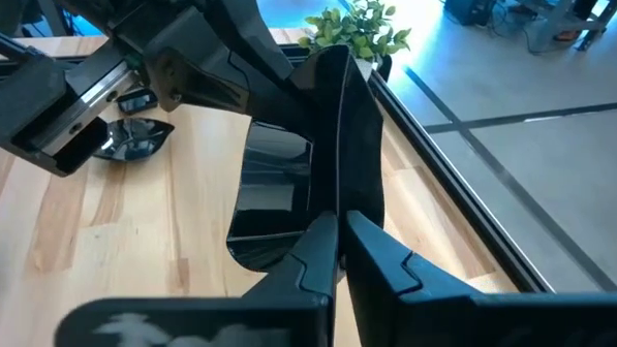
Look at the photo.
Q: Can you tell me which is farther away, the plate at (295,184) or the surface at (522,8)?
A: The surface at (522,8) is the farther one.
